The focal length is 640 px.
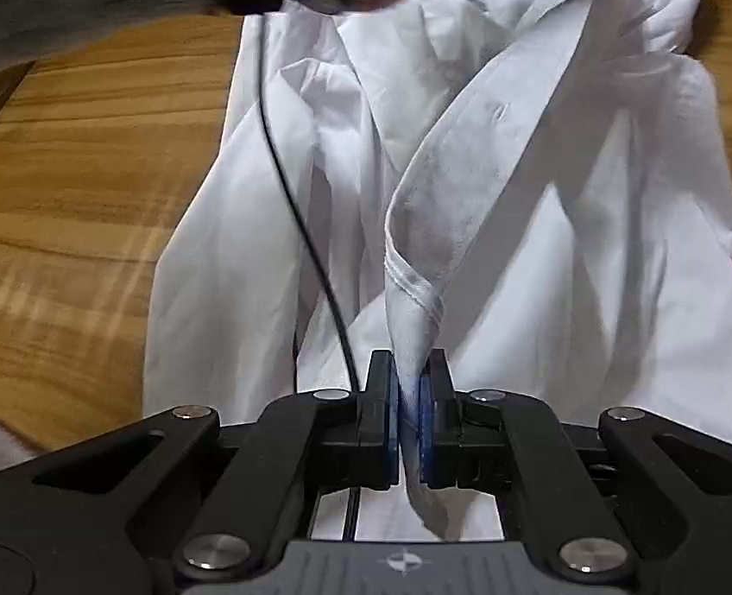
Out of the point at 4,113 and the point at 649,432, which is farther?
the point at 4,113

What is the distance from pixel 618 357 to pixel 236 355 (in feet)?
0.670

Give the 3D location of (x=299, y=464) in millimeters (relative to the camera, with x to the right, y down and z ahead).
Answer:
(-9, 21, 79)

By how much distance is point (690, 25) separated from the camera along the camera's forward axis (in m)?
0.369

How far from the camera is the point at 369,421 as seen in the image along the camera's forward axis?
0.101 metres

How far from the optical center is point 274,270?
0.363 metres

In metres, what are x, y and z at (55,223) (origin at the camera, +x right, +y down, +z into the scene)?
(-0.269, -0.057, 0.505)

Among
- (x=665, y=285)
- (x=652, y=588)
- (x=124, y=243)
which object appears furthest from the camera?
(x=124, y=243)

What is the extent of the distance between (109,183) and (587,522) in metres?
0.518

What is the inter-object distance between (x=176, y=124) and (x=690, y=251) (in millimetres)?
415

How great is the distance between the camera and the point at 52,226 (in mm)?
505

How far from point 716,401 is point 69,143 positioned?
22.70 inches

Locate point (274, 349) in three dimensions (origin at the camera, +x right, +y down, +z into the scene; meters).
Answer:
(-0.051, 0.029, 0.352)

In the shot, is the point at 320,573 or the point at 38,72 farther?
the point at 38,72

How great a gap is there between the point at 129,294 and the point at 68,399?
8.6 centimetres

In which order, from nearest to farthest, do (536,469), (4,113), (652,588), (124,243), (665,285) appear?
(652,588), (536,469), (665,285), (124,243), (4,113)

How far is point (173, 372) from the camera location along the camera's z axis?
0.359m

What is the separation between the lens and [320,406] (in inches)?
3.87

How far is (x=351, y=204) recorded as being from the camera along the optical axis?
14.84 inches

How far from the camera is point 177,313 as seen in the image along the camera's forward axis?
1.206 feet

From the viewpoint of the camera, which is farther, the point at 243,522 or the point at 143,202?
the point at 143,202

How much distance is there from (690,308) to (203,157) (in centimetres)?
36.6

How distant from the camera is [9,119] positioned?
0.646 metres
